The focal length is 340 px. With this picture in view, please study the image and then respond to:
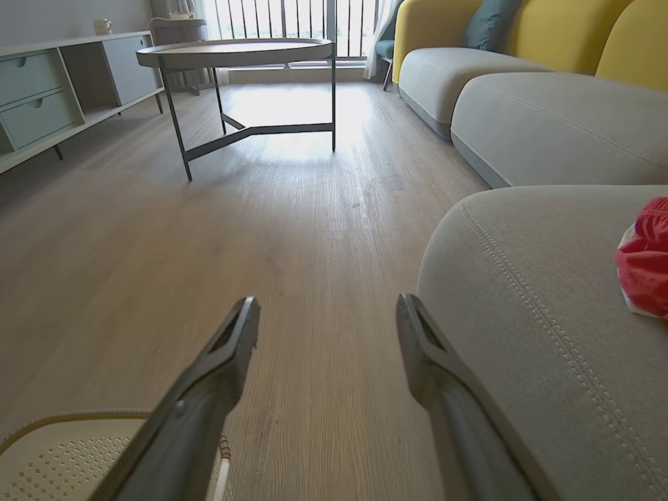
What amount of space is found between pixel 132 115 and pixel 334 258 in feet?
7.32

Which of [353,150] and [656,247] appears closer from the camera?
[656,247]

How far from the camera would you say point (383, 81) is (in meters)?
3.06

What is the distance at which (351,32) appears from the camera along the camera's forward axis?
3.19 m

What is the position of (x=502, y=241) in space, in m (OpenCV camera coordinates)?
(0.188, -0.010, 0.387)

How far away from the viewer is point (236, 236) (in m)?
1.05

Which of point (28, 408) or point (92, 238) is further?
point (92, 238)

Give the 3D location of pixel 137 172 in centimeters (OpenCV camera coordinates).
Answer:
(-87.1, -34.4, 149.3)

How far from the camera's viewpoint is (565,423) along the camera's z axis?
24.6 cm

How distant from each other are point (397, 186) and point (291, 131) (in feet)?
1.97

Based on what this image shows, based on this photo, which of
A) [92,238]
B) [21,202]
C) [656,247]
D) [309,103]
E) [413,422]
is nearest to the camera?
[656,247]

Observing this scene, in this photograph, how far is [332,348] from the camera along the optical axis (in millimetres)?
692

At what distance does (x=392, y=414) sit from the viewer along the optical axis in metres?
0.58

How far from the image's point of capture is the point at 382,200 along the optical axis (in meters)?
1.21

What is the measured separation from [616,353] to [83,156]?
213.0 cm

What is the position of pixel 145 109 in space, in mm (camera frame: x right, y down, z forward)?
(-1394, -1046, 2489)

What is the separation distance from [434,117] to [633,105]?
904 millimetres

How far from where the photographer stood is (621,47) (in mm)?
1238

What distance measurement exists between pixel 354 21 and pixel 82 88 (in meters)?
2.41

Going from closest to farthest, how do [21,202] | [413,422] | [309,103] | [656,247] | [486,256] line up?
[656,247] < [486,256] < [413,422] < [21,202] < [309,103]

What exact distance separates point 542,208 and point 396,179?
96.1 cm

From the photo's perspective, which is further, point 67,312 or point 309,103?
point 309,103

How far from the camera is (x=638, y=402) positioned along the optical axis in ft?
0.72
